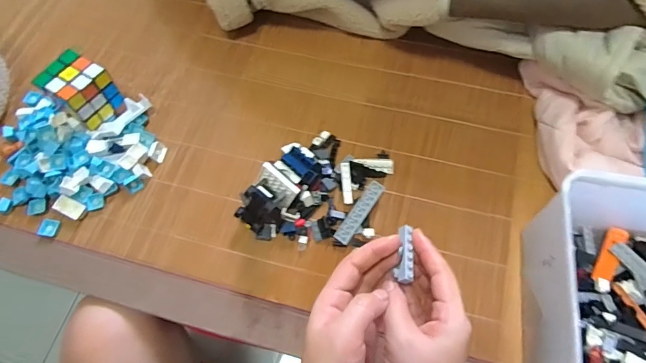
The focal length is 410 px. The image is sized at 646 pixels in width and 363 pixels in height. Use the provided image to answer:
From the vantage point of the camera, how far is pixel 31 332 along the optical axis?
102.9 cm

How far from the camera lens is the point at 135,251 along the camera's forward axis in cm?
45.9

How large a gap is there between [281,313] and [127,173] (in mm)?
250

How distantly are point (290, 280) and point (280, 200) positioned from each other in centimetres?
8.7

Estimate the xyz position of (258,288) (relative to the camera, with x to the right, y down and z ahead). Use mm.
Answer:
(-70, 116, 444)

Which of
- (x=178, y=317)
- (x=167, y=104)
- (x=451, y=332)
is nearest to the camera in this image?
(x=451, y=332)

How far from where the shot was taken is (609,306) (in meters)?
0.370

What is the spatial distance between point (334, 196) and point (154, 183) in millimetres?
217

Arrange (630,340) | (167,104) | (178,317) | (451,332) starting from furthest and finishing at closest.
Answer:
(167,104), (178,317), (630,340), (451,332)

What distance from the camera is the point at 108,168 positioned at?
19.12 inches

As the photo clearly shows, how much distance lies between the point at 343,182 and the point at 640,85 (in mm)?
324

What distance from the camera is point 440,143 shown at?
50.5 cm

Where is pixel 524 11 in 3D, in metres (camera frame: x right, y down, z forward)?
(0.215, -0.182, 0.437)

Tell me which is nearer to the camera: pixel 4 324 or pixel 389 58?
pixel 389 58

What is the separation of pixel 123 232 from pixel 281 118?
0.760ft

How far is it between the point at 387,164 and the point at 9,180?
44.6 cm

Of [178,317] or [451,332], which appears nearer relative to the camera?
[451,332]

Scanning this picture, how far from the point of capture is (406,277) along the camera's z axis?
1.058 feet

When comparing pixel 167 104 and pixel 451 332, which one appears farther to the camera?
pixel 167 104

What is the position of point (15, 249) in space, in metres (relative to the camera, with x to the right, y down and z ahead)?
(-0.337, 0.074, 0.449)

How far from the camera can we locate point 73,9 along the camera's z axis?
627mm

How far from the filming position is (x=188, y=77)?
55.6 cm

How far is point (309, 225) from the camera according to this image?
1.518ft
